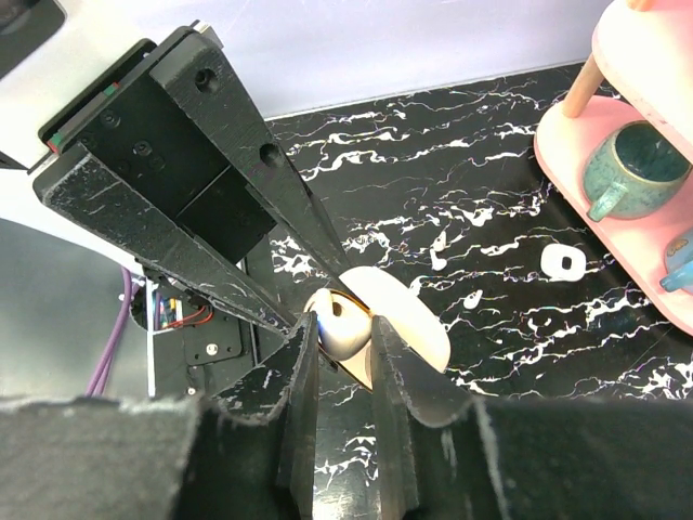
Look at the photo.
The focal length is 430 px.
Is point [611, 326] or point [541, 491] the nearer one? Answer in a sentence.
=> Point [541, 491] is closest.
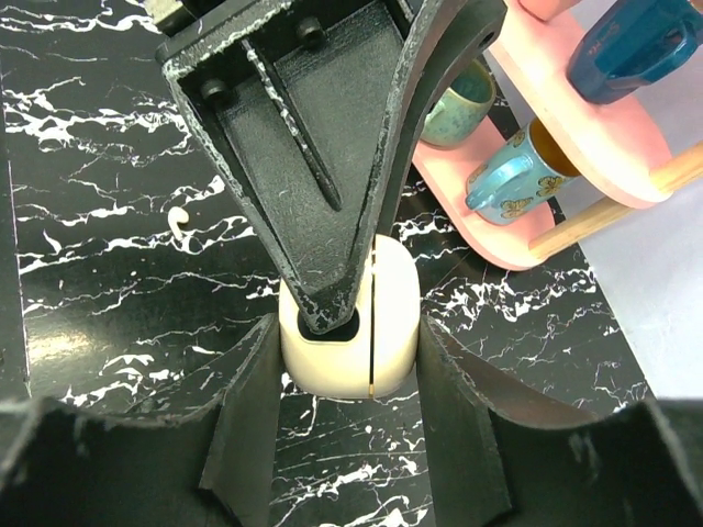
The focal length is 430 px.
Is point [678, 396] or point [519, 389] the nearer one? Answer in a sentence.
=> Point [519, 389] is closest.
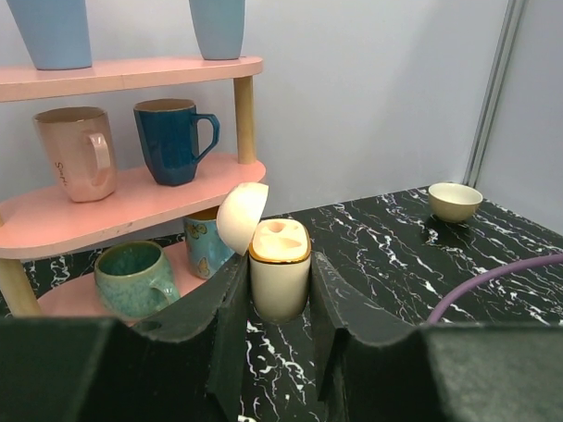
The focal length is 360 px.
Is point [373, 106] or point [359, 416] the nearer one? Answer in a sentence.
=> Point [359, 416] is closest.
